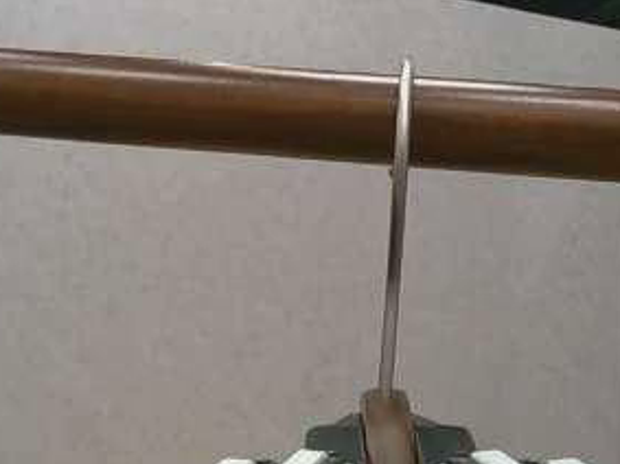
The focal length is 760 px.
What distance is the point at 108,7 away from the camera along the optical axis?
1.77 m

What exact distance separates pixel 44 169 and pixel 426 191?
0.90 meters

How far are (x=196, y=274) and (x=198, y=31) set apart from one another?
579 mm

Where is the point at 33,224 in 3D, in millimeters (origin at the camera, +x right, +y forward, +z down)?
(-626, 1770, -19)

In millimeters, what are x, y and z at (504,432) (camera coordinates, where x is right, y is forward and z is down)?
(490, 1882, 499)

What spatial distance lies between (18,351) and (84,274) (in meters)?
0.22

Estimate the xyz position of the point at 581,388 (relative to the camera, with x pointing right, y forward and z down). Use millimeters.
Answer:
(683, 1874, 391)

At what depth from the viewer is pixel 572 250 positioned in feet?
6.20

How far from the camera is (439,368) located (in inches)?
73.74

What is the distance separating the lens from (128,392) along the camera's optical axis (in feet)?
5.79

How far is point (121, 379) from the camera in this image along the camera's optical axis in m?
1.77

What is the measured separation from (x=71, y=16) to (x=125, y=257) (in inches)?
22.35

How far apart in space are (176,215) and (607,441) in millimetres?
1189

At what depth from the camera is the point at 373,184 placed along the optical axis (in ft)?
6.21

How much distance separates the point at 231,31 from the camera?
5.992 feet

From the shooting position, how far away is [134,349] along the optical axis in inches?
70.07

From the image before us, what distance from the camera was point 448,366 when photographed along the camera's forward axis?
1.88m

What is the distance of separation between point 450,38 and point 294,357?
0.89 m
